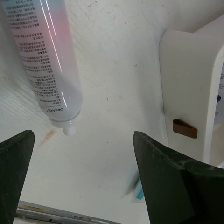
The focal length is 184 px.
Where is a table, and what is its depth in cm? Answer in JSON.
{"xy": [121, 42], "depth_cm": 20.7}
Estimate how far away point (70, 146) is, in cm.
25.1
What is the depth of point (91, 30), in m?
0.187
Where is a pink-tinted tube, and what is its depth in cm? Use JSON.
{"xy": [44, 60], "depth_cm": 13.9}
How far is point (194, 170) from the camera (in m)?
0.069
